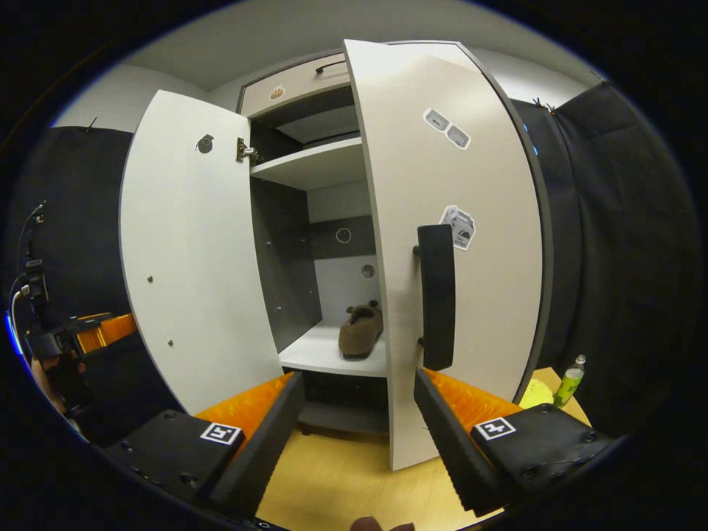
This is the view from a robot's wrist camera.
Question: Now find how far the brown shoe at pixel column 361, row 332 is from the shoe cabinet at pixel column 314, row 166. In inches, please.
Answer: 16 in

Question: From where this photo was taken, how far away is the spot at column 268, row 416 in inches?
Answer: 3 in

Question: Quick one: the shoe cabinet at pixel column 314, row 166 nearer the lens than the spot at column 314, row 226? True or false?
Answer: True

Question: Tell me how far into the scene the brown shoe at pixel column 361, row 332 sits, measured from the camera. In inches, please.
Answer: 18 in

